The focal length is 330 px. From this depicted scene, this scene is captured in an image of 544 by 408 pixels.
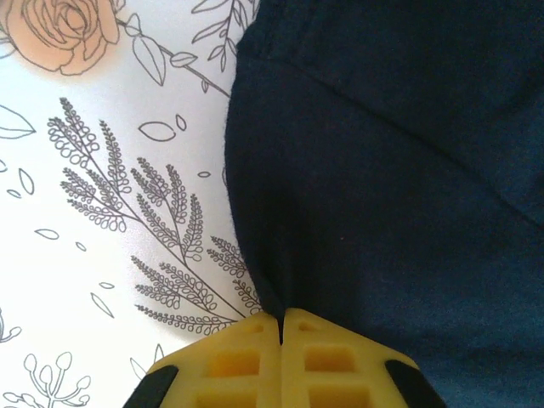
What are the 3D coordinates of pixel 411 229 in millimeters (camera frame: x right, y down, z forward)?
(38, 7, 91)

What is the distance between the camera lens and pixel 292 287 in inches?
3.73

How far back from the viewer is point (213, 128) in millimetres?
83

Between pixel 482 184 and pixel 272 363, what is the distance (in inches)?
2.84

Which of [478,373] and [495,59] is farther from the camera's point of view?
[478,373]

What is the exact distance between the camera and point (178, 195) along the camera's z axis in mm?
86

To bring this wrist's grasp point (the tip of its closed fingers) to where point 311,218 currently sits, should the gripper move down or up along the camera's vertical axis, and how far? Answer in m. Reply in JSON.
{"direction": "up", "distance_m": 0.030}

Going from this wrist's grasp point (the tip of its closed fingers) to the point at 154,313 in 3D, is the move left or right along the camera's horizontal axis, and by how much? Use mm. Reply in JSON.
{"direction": "left", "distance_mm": 36}

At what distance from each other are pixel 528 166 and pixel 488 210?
1.5 cm

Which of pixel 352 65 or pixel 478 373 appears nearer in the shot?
pixel 352 65

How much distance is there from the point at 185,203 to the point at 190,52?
0.037 meters

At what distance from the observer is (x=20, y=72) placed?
0.258ft

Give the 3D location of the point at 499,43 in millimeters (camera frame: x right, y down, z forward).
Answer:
(56, -40, 82)

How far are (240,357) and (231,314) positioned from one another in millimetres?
22

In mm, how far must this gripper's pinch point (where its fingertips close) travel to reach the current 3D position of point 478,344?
62

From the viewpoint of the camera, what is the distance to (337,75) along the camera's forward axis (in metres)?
0.082

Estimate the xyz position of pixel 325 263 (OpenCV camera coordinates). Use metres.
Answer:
(0.014, 0.017, 0.093)

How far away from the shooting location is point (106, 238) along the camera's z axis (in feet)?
0.287

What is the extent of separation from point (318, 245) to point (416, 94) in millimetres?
47

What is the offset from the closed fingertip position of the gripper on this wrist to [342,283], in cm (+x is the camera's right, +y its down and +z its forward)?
(1.7, -1.2, 0.0)

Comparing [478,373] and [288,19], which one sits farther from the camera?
[478,373]

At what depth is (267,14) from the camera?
0.078m

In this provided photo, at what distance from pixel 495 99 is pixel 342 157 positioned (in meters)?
0.042

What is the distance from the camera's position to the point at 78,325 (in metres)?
0.092

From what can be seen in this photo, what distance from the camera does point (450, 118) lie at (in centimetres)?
8.6
